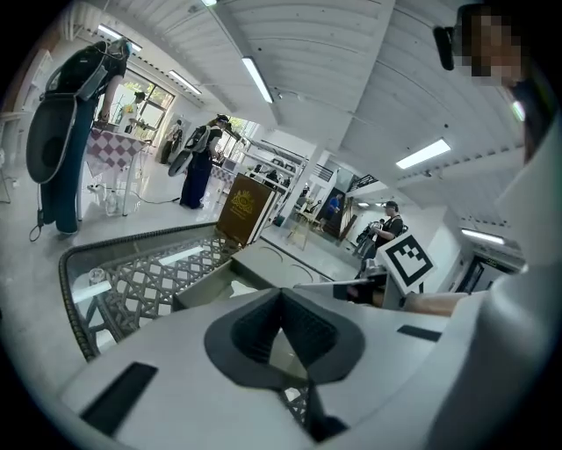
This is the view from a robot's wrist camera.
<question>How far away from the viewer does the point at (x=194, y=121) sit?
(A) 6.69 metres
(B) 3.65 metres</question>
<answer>(B) 3.65 metres</answer>
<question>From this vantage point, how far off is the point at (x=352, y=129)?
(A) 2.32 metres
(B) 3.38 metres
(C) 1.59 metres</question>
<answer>(A) 2.32 metres</answer>
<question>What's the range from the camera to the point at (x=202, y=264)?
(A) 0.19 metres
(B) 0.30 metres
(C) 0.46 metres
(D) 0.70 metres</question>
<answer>(B) 0.30 metres</answer>
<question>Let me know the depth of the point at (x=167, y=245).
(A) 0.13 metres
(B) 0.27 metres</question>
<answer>(B) 0.27 metres</answer>
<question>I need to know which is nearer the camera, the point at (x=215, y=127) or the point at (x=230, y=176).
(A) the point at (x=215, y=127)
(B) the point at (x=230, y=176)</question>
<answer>(A) the point at (x=215, y=127)</answer>
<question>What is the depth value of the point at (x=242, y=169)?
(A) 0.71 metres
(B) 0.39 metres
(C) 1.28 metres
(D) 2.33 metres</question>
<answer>(D) 2.33 metres</answer>
